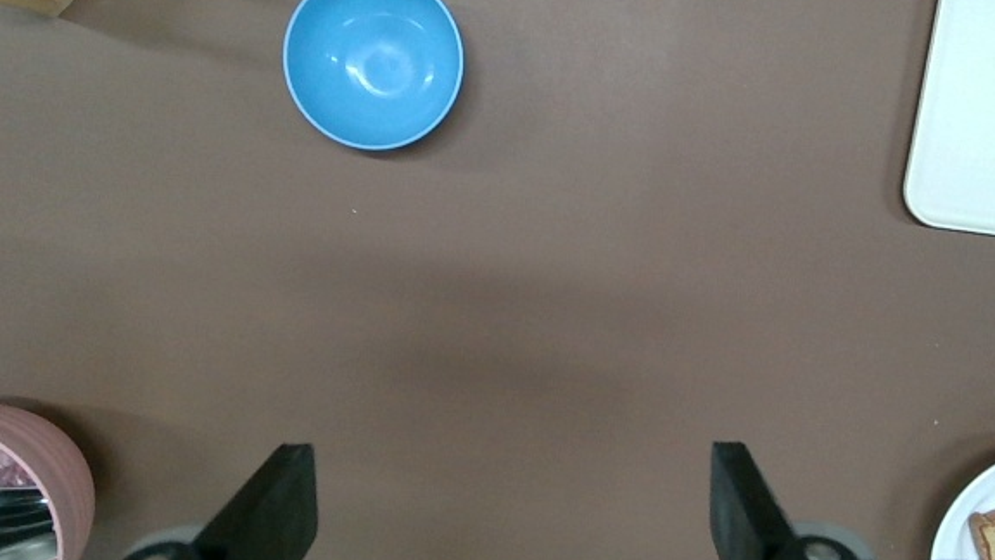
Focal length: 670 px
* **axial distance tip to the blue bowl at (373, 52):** 38.7 centimeters
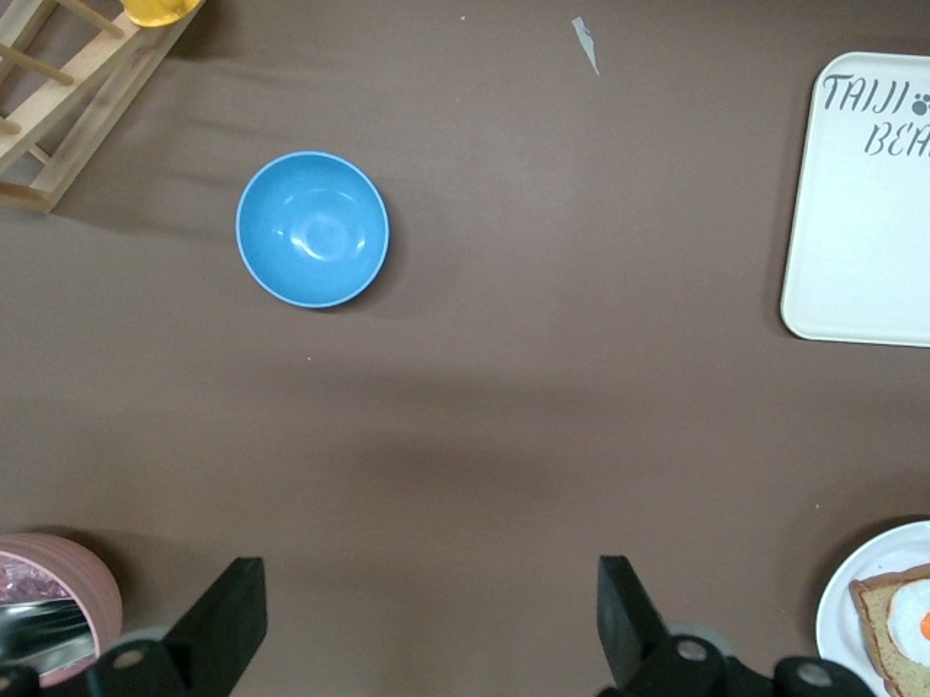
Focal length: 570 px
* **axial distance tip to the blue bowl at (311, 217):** 37.7 centimeters
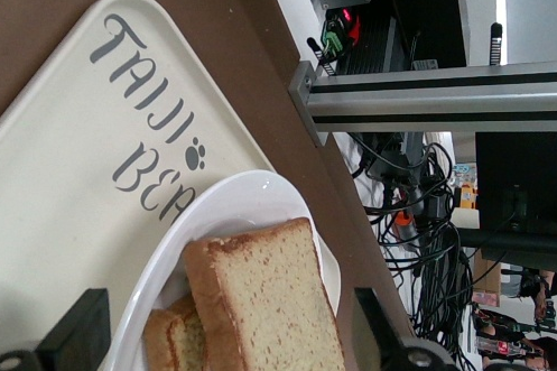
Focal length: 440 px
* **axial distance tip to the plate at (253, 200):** 10.2 centimeters
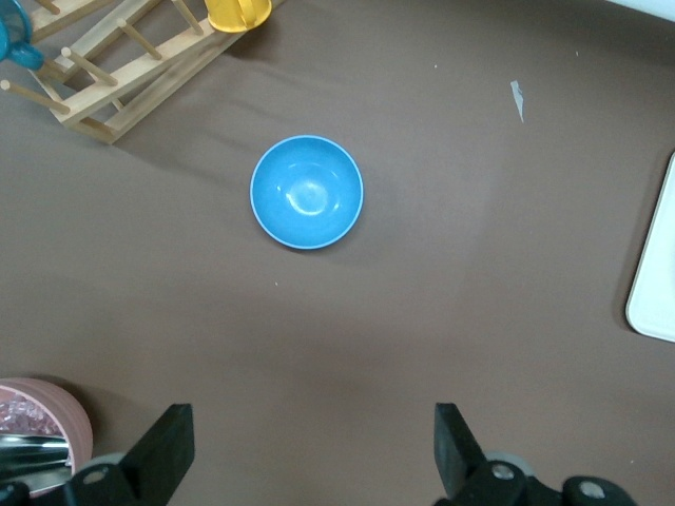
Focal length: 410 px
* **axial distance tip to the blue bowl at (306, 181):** 37.0 centimeters
